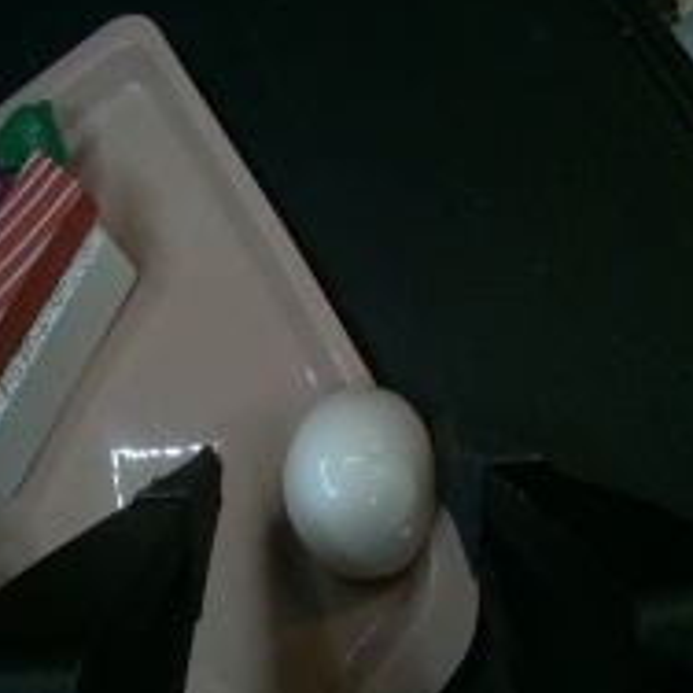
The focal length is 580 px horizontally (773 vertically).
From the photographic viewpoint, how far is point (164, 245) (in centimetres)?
18.9

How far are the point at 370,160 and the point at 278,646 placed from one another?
0.11 m

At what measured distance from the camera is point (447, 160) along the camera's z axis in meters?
0.18

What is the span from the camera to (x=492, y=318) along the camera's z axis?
0.552 feet

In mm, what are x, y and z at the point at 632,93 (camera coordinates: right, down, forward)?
(86, -57, 180)

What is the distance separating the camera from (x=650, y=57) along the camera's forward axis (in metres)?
0.18

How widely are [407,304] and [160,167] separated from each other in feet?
0.31

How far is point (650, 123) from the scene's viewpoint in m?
0.18

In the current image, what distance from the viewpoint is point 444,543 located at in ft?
0.49

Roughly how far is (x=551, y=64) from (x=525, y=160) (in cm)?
2.7

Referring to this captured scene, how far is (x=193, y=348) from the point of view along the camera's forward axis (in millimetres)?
178

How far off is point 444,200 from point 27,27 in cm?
17.8

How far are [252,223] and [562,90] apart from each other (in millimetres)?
101

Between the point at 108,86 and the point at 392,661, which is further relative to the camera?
the point at 108,86

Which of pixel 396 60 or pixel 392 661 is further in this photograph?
pixel 396 60

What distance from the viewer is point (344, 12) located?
20.4 centimetres

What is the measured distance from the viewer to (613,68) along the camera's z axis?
0.18m

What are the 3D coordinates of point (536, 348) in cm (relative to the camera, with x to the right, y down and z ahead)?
(5.3, 0.0, 16.4)

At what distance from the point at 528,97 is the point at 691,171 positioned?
0.05m

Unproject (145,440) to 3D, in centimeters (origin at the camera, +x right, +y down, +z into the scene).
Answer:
(-6.1, 2.2, 17.3)
